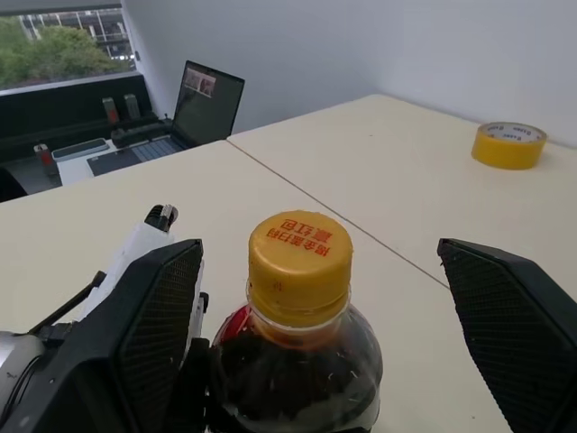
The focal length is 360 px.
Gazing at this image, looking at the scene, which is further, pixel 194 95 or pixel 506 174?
pixel 194 95

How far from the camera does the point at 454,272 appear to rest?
0.311 ft

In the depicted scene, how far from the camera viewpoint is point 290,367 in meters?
0.099

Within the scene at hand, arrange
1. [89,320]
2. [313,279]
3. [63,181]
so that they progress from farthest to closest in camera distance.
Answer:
[63,181] > [313,279] > [89,320]

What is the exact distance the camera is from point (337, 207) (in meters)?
0.445

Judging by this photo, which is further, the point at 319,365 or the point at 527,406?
the point at 319,365

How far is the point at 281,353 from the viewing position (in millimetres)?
99

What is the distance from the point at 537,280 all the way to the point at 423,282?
0.276 meters

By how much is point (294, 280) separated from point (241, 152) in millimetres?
551

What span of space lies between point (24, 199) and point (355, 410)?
578mm

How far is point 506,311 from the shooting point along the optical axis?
7.3 centimetres

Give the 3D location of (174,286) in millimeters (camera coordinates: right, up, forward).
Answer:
(-24, -15, 80)

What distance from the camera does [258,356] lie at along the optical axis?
4.00 inches

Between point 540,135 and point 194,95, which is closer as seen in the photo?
point 540,135

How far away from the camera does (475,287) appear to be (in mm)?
85

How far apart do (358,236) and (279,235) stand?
31.4 centimetres

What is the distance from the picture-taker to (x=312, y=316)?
8.8cm

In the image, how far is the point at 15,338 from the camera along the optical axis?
0.149 metres

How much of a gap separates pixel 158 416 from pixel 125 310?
2.3 centimetres

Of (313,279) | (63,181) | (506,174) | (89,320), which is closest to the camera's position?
(89,320)

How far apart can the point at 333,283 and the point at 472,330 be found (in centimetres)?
3.7

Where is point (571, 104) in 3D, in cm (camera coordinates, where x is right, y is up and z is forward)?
(45.1, 17.8, 54.3)

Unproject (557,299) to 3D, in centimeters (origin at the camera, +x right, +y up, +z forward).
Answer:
(5.2, -1.5, 6.6)
